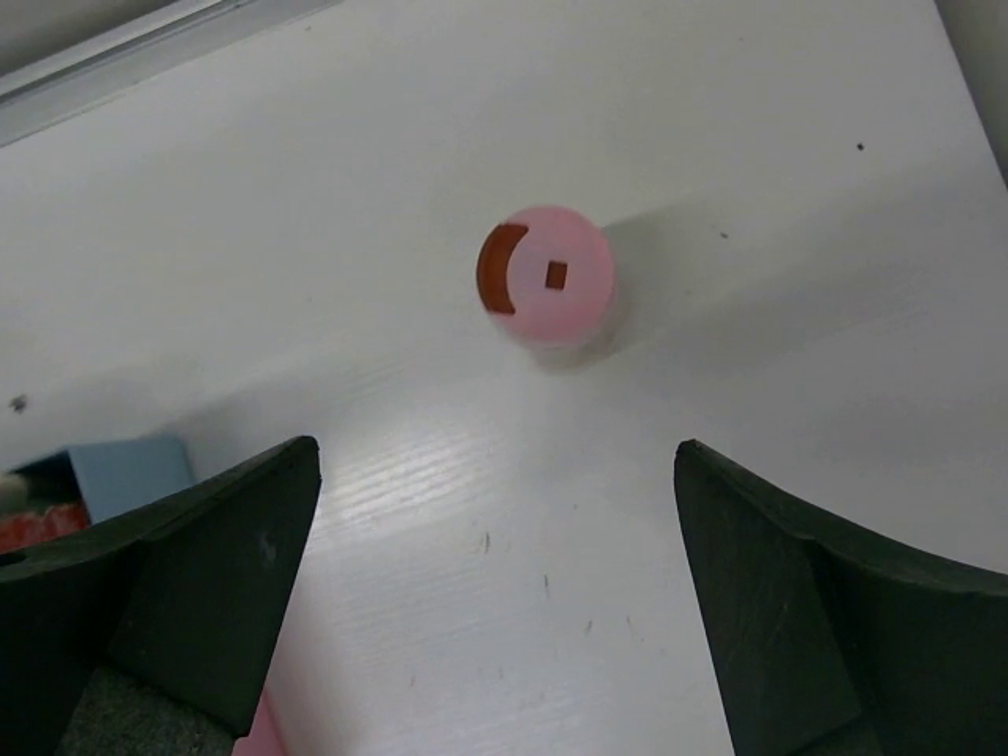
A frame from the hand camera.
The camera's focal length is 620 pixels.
[request] How wide is the pink-capped jar near column 544, row 268, so I know how far to open the claw in cm? Leave out the unit.
[reply] 4.6
[request] For this image, determine the depth of the pink-capped jar near column 544, row 268. Answer in cm. Leave out the unit.
[reply] 20.5
